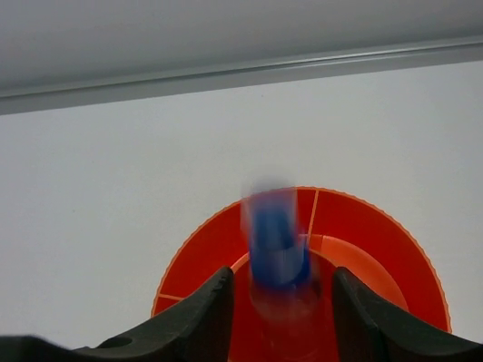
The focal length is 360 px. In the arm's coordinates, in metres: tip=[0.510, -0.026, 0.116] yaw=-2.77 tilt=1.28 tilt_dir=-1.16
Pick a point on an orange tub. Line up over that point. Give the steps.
Orange tub: at (352, 235)
Going straight down, the gripper lands at: (282, 276)
Gap right in the picture ≈ 0.032 m
Gap up in the picture ≈ 0.034 m
Picture right, in the arm's axes = (cos(yaw), sin(yaw)) = (cos(-2.77), sin(-2.77)) = (-0.932, -0.363)
Picture up, in the arm's axes = (-sin(yaw), cos(yaw)) = (0.363, -0.932)
Move = gap right × picture right + gap up × picture up = 0.032 × (-0.932, -0.363) + 0.034 × (0.363, -0.932) = (-0.017, -0.043) m
Target = tip + move = (0.510, -0.026) + (-0.017, -0.043) = (0.493, -0.069) m
Distance to move = √((-0.017)² + (-0.043)²) = 0.046 m
Lined up before moving (within 0.02 m)? 0.046 ≥ 0.02, so no
